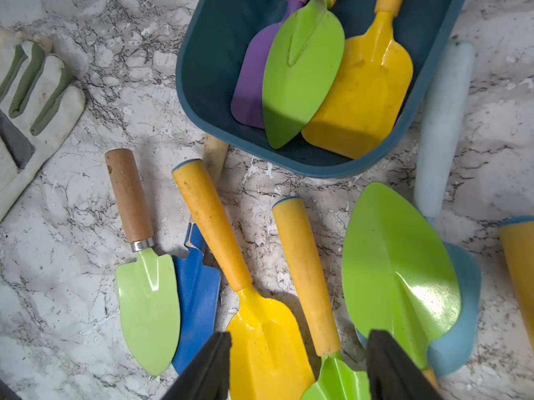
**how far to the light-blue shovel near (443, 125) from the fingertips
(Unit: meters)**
0.147 m

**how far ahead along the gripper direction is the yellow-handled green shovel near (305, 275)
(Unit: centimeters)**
8.0 cm

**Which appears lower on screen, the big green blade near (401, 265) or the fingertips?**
The fingertips

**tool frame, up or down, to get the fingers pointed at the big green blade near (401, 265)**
Down

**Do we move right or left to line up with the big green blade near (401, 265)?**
Right

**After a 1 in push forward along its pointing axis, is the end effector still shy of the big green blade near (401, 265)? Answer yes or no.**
Yes

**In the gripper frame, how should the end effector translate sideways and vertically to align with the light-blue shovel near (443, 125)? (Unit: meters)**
Right by 0.091 m, up by 0.051 m

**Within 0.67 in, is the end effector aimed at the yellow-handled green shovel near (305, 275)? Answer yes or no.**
No

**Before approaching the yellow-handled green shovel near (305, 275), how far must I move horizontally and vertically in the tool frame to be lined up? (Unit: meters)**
Right by 0.008 m, down by 0.039 m

